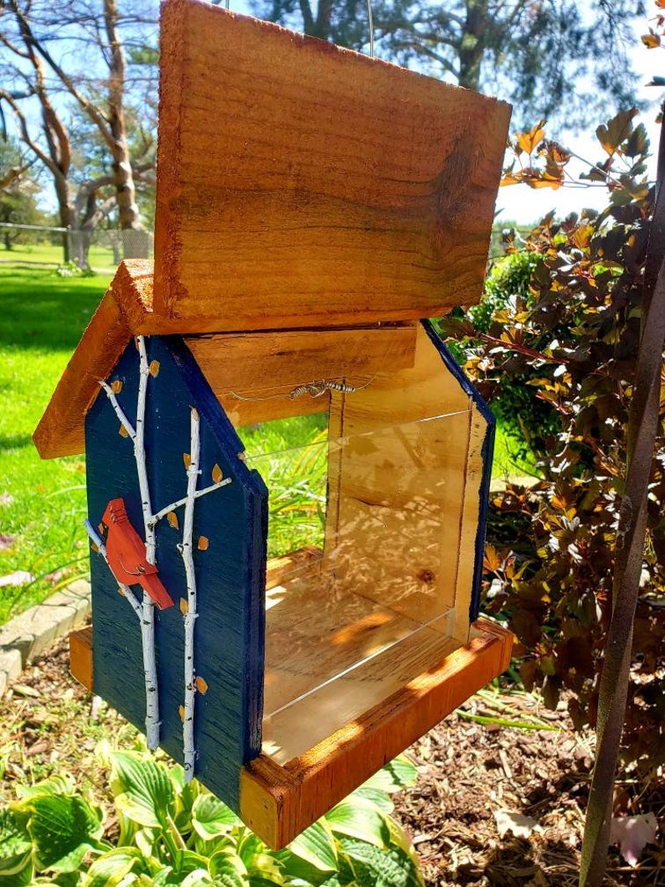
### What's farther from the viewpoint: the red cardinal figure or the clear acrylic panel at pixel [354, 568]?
The clear acrylic panel, it's more distant.

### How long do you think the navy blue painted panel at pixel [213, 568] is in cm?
close to 23.0 cm

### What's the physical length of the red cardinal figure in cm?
About 6.1 cm.

